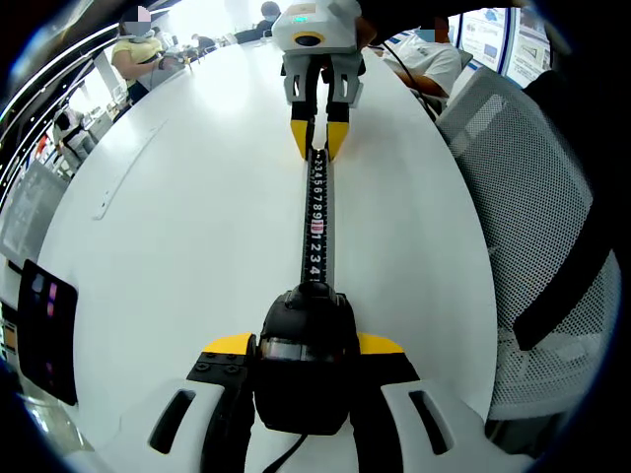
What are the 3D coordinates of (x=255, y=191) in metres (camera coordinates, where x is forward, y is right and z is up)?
(0.228, -0.062, 0.056)

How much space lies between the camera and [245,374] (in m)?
0.068

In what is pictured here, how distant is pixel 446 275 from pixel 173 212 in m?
0.324

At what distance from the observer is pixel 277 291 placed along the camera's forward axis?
177 millimetres

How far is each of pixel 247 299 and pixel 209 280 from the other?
0.149 feet

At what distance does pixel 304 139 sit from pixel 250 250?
138 mm

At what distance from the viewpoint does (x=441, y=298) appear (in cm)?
16.3

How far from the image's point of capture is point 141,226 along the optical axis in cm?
22.3

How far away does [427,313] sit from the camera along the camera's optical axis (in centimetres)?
15.8

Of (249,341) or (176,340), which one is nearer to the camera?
(249,341)

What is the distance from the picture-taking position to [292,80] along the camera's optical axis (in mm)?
185

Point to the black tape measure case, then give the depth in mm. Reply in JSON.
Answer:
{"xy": [304, 356], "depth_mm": 71}

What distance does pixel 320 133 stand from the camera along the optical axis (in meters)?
0.267

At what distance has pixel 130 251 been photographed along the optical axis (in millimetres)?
205

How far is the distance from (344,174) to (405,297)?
148 millimetres

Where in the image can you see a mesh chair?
[532, 188]

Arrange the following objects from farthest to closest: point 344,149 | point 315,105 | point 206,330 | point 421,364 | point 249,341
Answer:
1. point 344,149
2. point 315,105
3. point 206,330
4. point 421,364
5. point 249,341

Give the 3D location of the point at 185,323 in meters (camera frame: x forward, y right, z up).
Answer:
(0.164, -0.120, -0.080)

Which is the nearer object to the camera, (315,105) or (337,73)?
(337,73)
